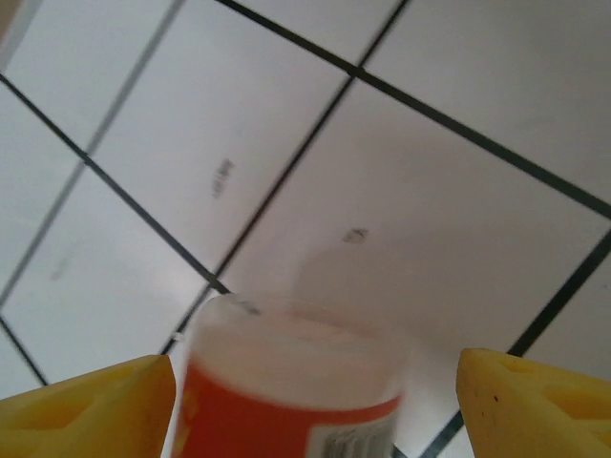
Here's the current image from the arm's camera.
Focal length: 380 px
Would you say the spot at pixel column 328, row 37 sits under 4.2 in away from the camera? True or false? false
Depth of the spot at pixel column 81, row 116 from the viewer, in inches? 7.7 in or so.
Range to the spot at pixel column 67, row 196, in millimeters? About 193 mm.
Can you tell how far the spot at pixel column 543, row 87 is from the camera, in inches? I'd say 4.7 in.
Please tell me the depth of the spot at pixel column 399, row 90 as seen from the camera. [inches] Estimated at 5.4 in.
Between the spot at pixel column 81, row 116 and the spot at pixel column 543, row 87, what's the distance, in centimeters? About 20.8 cm.
